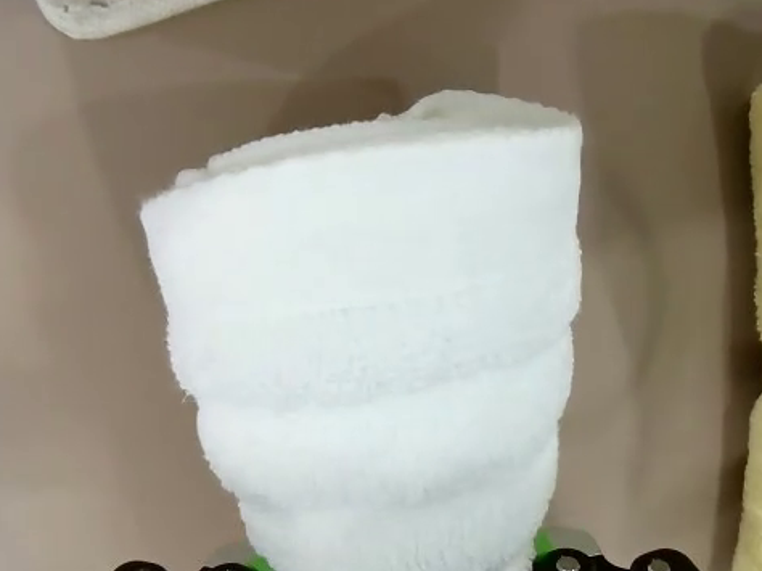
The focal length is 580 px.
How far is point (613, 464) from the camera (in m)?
0.191
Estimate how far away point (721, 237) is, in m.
0.172
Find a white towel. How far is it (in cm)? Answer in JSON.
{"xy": [372, 393], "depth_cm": 8.1}
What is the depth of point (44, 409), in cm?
15.1
